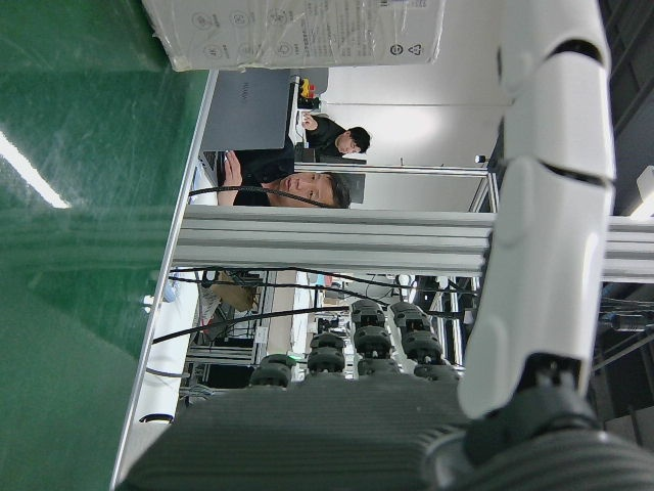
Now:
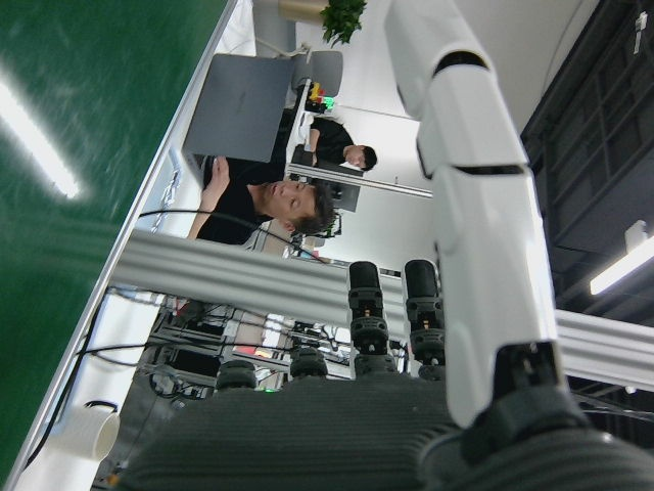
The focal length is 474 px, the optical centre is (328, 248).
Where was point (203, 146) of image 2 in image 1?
[213, 143]
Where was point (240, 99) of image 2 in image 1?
[243, 90]
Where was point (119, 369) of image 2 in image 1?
[165, 383]
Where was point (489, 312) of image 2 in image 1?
moved
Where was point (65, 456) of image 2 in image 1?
hidden
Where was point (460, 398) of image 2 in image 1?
on the gripper
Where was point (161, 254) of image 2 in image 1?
[211, 227]
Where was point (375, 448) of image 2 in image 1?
on the gripper
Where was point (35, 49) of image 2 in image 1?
out of view
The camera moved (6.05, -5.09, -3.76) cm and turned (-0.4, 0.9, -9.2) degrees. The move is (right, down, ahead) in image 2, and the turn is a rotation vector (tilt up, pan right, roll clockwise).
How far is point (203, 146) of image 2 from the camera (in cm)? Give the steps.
In image 1: (213, 143)
Lens distortion: small
With the camera's turn undone = (213, 143) rotated by (0.4, -0.9, 9.2) degrees = (224, 121)
Parallax in y = 121 - 146 = -25 px
Pixels from centre = 121 - 248 = -127 px
Depth = (focal length × move down - pixels from centre × move ahead) / parallax = (474 × (-5.09) - (-127) × (-3.76)) / (-25) = (-2412.66 - 477.52) / (-25) = -2890.18 / (-25) = 115.6 cm
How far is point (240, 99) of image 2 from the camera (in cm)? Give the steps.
In image 1: (243, 90)
Lens distortion: small
With the camera's turn undone = (243, 90) rotated by (0.4, -0.9, 9.2) degrees = (262, 74)
Parallax in y = 74 - 99 = -25 px
Pixels from centre = 74 - 248 = -174 px
Depth = (focal length × move down - pixels from centre × move ahead) / parallax = (474 × (-5.09) - (-174) × (-3.76)) / (-25) = (-2412.66 - 654.24) / (-25) = -3066.9 / (-25) = 122.7 cm
